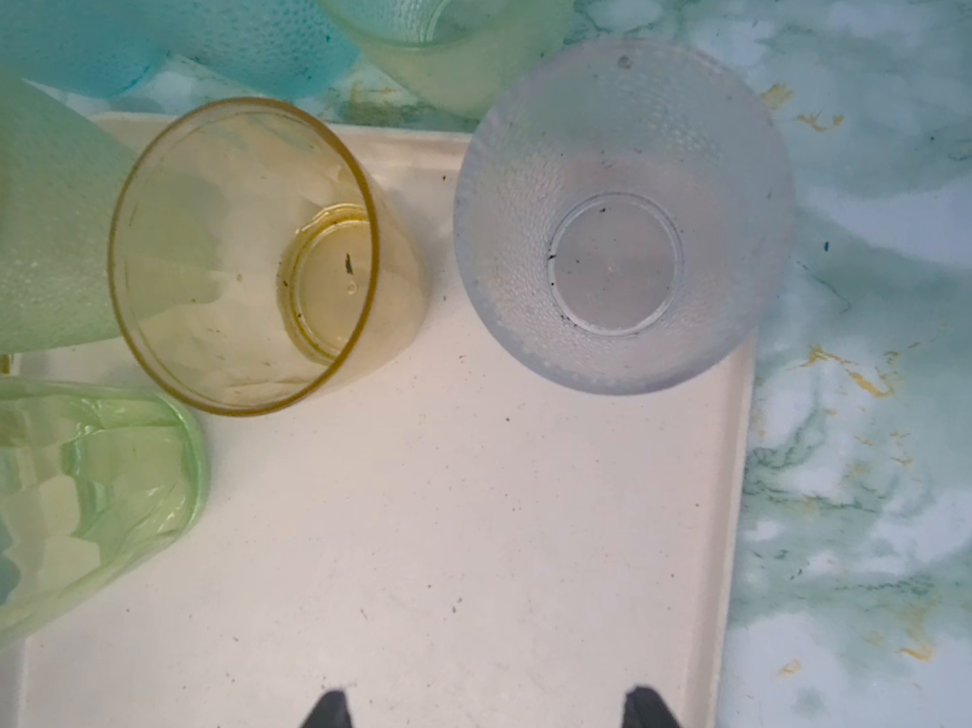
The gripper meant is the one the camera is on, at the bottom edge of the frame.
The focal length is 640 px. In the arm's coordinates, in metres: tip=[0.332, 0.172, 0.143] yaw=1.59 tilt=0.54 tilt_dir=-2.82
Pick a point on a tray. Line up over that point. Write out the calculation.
Tray: pixel (462, 539)
Going straight down, the gripper lands at: (539, 531)
Offset right in the picture ≈ -0.027 m
Offset up in the picture ≈ -0.003 m
Picture right, in the arm's axes = (cos(yaw), sin(yaw)) = (cos(1.59), sin(1.59)) = (-0.019, 1.000)
Picture up, in the arm's axes = (-sin(yaw), cos(yaw)) = (-1.000, -0.019)
Move = offset right × picture right + offset up × picture up = -0.027 × (-0.019, 1.000) + (-0.003) × (-1.000, -0.019) = (0.004, -0.027) m
Goal = tip + move = (0.332, 0.172) + (0.004, -0.027) = (0.336, 0.145) m
Length of the move = √(0.004² + (-0.027)²) = 0.027 m
Lined up already (within 0.02 m)? 0.027 ≥ 0.02, so no
